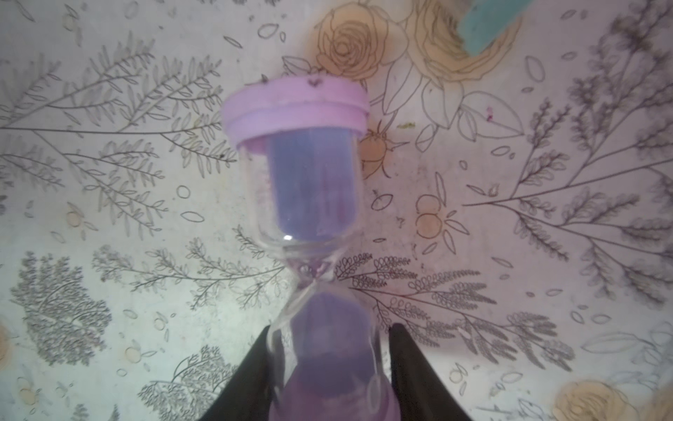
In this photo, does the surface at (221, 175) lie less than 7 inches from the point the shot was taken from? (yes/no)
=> yes
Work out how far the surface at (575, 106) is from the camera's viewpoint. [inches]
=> 3.4
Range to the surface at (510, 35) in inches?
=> 3.4
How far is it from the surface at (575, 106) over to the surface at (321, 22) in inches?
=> 3.9
